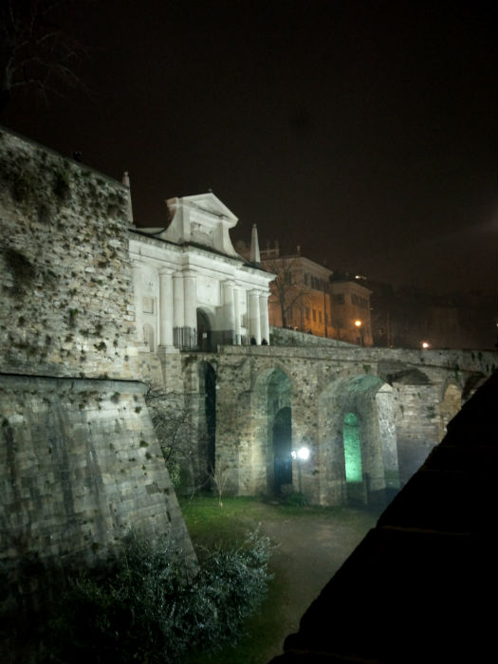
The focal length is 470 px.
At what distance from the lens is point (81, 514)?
10125 mm

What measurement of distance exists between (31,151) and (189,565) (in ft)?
35.1

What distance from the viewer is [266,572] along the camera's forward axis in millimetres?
14492

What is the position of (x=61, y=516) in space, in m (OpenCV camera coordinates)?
(-3.89, 3.82, 9.75)

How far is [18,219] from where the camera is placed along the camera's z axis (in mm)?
10555

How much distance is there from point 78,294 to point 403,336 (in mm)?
66105

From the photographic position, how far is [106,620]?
884cm

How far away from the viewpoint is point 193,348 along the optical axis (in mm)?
28797

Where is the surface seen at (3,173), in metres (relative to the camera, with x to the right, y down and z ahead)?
(-5.45, -3.53, 10.46)

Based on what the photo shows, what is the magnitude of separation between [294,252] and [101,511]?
4963 cm

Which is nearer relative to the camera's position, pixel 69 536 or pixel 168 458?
pixel 69 536

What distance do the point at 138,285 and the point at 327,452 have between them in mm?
14281

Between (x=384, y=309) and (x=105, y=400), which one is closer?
(x=105, y=400)

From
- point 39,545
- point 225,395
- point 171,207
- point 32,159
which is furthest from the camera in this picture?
point 171,207

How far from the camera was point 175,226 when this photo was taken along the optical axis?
30.5 metres

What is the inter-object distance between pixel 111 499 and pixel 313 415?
1439 centimetres

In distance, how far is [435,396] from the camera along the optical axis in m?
20.9

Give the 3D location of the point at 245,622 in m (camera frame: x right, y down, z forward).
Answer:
(-0.10, 7.34, 11.89)

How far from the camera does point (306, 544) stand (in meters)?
17.6

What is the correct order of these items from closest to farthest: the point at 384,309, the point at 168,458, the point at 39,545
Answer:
1. the point at 39,545
2. the point at 168,458
3. the point at 384,309

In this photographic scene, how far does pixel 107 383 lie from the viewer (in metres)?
11.6

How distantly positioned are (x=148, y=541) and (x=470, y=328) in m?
75.0

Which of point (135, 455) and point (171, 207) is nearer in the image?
point (135, 455)
